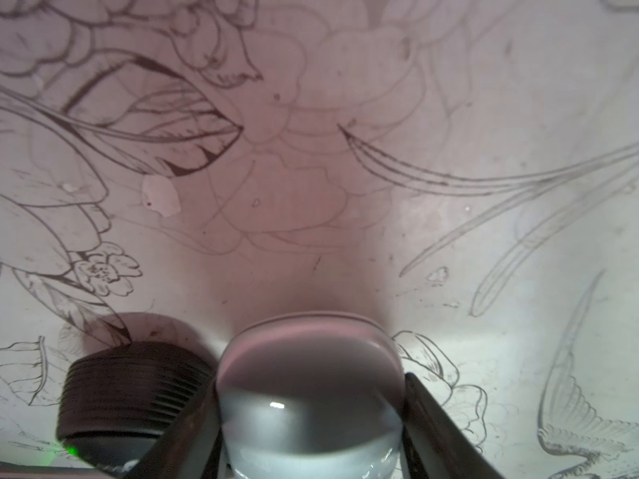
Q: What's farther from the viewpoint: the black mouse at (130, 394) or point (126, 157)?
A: the black mouse at (130, 394)
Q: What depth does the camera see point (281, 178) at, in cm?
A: 7.3 cm
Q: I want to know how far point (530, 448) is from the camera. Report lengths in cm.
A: 14.7 cm
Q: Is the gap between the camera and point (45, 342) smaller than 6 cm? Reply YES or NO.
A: NO
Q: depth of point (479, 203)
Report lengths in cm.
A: 7.6 cm
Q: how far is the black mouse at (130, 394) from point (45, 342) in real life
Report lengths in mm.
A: 51 mm
